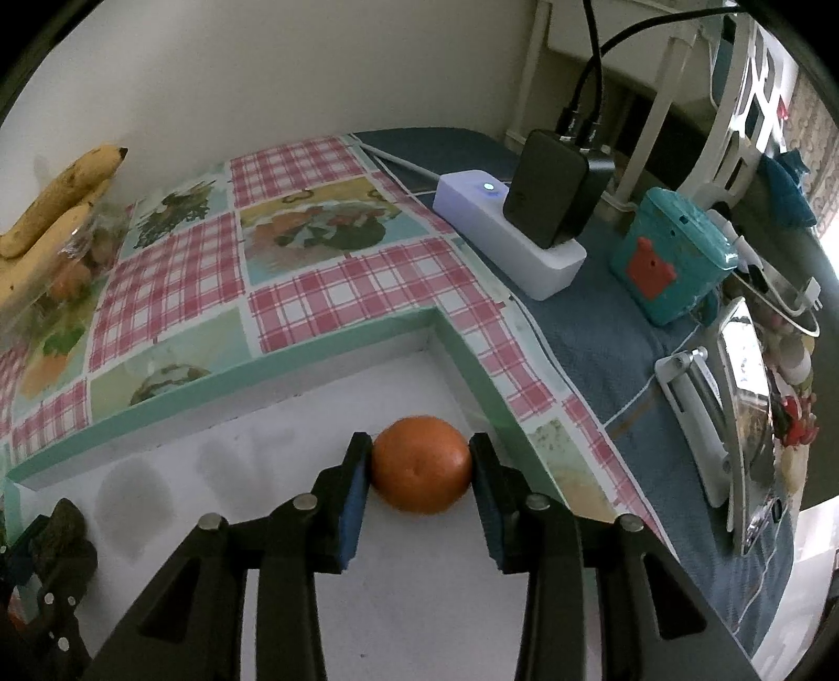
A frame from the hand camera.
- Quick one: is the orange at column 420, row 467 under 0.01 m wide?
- No
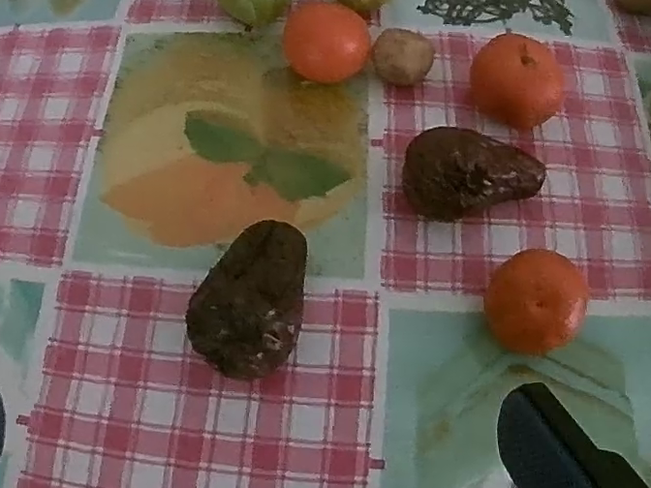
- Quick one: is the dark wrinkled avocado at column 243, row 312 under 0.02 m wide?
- No
